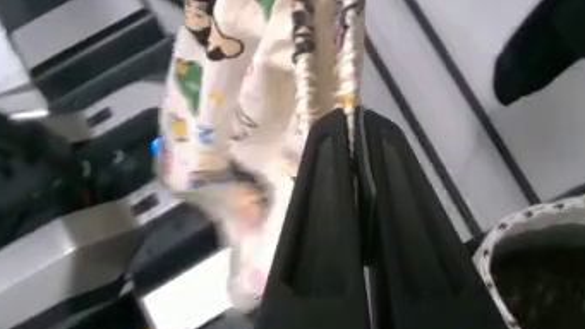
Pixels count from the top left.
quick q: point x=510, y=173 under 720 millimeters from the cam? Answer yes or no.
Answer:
No.
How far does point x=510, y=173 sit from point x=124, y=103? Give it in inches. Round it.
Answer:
Estimated: 33 inches.
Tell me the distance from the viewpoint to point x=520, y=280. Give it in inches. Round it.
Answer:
Depth: 40 inches.
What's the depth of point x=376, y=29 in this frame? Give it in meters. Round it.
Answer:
Estimated at 1.20 meters.
